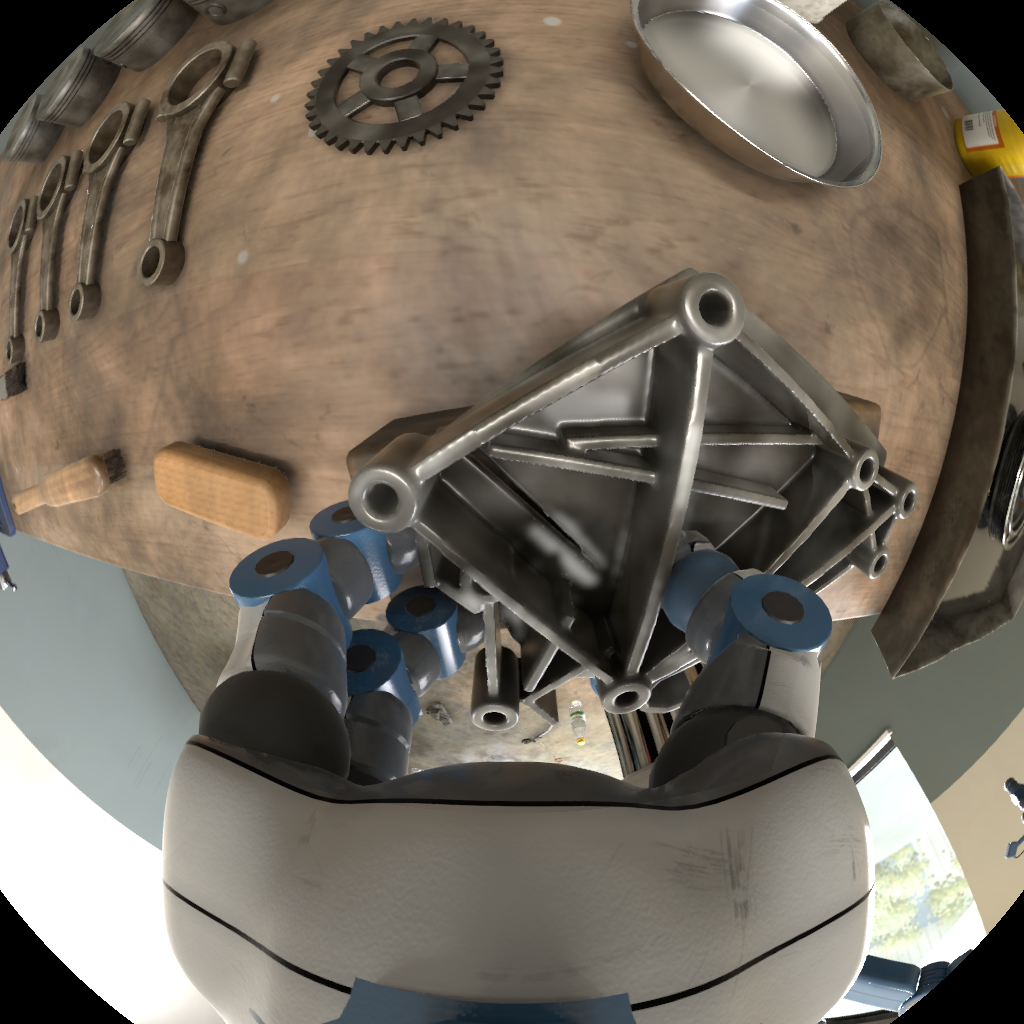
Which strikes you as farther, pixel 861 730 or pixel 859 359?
pixel 861 730

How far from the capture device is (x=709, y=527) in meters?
0.115

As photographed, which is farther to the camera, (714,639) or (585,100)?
(585,100)

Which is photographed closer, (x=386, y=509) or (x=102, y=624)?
(x=386, y=509)

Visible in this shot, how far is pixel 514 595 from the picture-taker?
0.315 feet

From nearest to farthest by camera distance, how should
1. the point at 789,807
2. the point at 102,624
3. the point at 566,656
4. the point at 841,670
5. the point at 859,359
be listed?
the point at 789,807 → the point at 566,656 → the point at 859,359 → the point at 102,624 → the point at 841,670

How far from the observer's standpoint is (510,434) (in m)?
0.102

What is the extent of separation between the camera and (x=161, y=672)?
154.3 cm

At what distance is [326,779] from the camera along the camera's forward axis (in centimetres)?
3.6

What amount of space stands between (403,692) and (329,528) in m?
0.045

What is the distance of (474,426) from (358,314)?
125mm

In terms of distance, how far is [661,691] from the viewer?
13.3 cm

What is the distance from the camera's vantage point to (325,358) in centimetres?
16.3

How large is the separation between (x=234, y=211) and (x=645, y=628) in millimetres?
272

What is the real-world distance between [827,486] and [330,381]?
21.3 centimetres

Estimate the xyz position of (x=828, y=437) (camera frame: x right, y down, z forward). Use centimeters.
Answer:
(9.3, -2.2, 8.5)

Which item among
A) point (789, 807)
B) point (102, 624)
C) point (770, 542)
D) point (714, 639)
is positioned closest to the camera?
point (789, 807)

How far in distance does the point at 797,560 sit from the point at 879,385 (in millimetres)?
183

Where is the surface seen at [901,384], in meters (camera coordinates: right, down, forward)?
(0.271, -0.089, 0.157)

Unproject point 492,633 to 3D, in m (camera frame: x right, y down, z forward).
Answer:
(-0.006, 0.036, 0.110)

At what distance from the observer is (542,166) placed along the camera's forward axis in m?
0.125

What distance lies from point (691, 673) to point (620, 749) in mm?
195

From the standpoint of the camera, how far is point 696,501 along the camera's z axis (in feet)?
0.365
